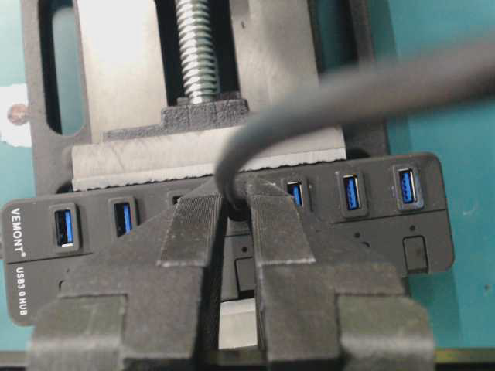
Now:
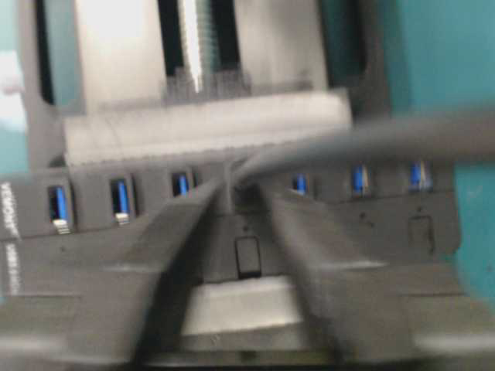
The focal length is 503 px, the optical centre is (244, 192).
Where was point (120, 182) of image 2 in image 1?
[124, 206]
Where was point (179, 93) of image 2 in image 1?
[180, 121]
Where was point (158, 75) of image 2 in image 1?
[160, 105]
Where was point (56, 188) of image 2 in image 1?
[63, 212]
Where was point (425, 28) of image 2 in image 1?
[415, 57]
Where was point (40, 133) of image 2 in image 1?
[48, 161]
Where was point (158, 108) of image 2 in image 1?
[161, 135]
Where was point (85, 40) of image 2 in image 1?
[91, 73]
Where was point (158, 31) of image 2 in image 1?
[160, 63]
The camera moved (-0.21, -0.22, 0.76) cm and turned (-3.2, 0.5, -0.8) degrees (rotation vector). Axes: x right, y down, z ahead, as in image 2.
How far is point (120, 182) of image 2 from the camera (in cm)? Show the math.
Same point in image 1: (124, 206)
Lens distortion: small
With the camera's turn undone = (124, 206) rotated by (3.2, -0.5, 0.8) degrees = (119, 176)
Shift in y = 176 - 182 = -6 px, too small to triangulate
Depth by eye: about 17.4 cm
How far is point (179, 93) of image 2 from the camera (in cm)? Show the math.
Same point in image 1: (180, 121)
Lens distortion: small
With the camera's turn undone = (180, 121) rotated by (3.2, -0.5, 0.8) degrees = (176, 91)
Shift in x = 176 - 179 = -3 px, too small to triangulate
Depth by eye: about 18.1 cm
